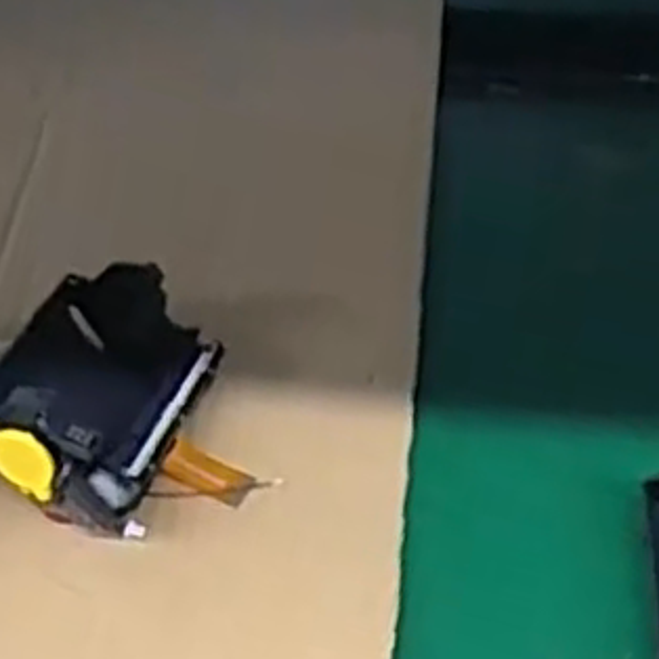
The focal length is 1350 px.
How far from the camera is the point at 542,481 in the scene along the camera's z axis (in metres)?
0.409

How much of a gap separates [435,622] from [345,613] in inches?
0.99

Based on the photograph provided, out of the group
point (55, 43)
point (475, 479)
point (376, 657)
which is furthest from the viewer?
point (55, 43)

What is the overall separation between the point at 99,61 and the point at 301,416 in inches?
7.65

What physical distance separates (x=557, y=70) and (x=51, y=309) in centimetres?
23.7

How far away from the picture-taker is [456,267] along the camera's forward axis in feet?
1.523

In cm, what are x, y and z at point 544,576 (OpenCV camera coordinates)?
(6.1, 7.0, 38.6)

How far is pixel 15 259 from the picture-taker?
46.9 centimetres

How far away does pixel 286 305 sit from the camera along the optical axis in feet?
1.487

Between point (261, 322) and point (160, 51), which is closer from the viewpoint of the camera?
point (261, 322)

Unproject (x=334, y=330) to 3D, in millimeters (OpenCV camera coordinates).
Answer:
(2, 0, 445)

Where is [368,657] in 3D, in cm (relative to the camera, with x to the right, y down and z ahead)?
(1.1, 8.9, 36.7)

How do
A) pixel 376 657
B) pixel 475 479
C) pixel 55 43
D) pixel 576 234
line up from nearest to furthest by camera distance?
pixel 376 657 → pixel 475 479 → pixel 576 234 → pixel 55 43

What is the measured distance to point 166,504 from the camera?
396 mm

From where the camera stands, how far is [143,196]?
1.628 feet

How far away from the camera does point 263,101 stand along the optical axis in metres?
0.530

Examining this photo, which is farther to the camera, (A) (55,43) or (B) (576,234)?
(A) (55,43)

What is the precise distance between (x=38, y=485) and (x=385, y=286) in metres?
0.141

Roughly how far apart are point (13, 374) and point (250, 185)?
14.9cm

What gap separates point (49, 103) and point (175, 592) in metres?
0.220

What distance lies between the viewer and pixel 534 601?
38.1 cm

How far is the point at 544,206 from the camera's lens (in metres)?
0.487

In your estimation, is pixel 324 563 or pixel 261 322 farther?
pixel 261 322
